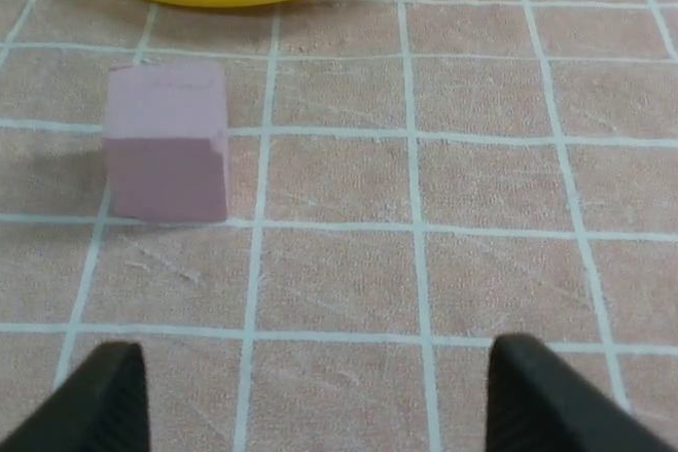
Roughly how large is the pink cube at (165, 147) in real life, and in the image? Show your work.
Physical size: about 4.8 cm
Edge pixels: (165, 64), (165, 222)
Apparent size = 222 - 64 = 158 px
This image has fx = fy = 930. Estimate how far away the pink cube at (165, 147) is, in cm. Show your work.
Distance from the camera = focal length * physical size / apparent size = 930 * 4.8 / 158 = 28.3 cm
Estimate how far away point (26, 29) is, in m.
0.353
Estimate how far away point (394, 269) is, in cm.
26.9
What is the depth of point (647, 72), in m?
0.330
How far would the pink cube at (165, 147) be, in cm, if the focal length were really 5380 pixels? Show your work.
Distance from the camera = focal length * physical size / apparent size = 5380 * 4.8 / 158 = 163.4 cm
